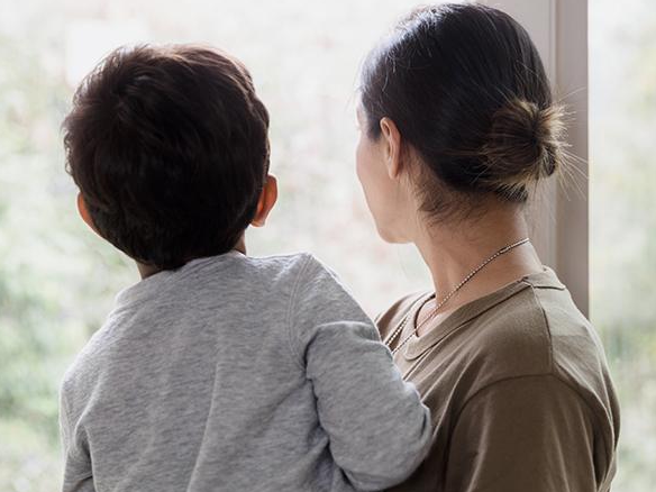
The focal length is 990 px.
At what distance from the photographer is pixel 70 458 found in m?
1.17

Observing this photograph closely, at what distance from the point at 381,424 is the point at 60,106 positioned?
0.77 meters

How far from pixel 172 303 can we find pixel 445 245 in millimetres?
426

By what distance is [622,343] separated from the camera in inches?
61.2

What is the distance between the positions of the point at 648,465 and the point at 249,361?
806 millimetres

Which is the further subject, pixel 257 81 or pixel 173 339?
pixel 257 81

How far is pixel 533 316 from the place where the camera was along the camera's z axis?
119cm

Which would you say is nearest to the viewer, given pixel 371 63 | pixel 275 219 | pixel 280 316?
pixel 280 316

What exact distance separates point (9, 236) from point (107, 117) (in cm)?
53

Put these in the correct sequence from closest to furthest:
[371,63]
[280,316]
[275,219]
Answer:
[280,316]
[371,63]
[275,219]

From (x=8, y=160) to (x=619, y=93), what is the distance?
94 centimetres

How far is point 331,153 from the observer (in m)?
1.60

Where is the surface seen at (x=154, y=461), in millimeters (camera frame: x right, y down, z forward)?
(-190, 236, 1088)

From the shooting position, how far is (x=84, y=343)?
1.55m

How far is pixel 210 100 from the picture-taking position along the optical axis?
1.07 m

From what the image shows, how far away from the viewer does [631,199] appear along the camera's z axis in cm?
154

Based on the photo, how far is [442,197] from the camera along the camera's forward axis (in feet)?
4.31

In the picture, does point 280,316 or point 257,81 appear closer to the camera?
point 280,316

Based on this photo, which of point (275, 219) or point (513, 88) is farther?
point (275, 219)

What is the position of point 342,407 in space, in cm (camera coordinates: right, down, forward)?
(2, 17, 107)

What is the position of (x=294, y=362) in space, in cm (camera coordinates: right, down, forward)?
(-4, 13, 109)

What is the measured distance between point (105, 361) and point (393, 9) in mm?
765

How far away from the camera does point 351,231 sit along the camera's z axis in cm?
162
